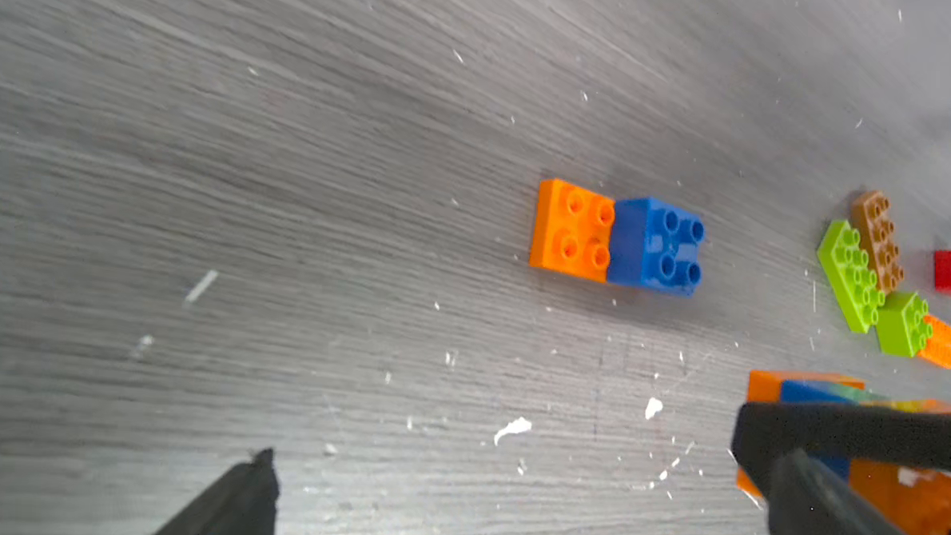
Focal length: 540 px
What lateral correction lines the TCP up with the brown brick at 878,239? 9.9 in right
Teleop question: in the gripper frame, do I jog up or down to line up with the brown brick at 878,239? down
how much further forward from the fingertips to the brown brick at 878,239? about 9.9 in
